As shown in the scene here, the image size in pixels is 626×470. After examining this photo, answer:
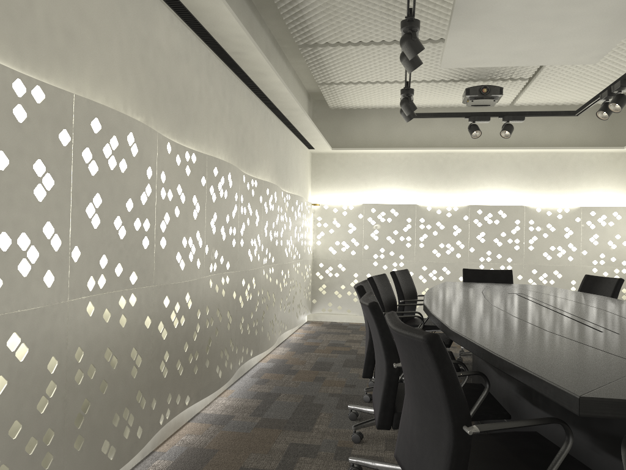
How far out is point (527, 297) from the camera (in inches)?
127

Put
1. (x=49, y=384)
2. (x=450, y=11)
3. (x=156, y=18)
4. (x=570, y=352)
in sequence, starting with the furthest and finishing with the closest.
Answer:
(x=450, y=11), (x=156, y=18), (x=49, y=384), (x=570, y=352)

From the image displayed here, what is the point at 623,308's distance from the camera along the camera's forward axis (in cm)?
275

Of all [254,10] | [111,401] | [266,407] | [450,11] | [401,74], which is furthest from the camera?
[401,74]

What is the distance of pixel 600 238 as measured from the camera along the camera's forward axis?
19.4 ft

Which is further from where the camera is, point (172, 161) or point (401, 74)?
point (401, 74)

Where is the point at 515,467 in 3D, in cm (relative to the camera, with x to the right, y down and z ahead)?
(53, 60, 141)

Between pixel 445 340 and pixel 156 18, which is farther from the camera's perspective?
pixel 445 340

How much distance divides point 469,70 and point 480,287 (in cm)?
203

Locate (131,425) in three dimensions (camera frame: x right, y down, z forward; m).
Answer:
(-0.70, 0.74, 2.10)

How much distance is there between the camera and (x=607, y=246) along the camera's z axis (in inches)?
232

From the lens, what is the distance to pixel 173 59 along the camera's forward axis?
2579 millimetres

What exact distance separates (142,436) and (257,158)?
2.38 meters

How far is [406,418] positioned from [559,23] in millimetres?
2365

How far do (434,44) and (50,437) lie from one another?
3698mm

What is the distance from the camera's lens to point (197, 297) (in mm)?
2754

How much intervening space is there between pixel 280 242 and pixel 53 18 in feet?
10.2

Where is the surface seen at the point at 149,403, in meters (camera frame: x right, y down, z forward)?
(-0.69, 0.71, 2.27)

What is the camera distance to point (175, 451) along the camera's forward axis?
2.44m

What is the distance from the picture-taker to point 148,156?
2.20m

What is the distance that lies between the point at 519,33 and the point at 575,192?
3577 mm

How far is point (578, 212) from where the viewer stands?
5944 millimetres

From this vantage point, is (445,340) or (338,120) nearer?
(445,340)
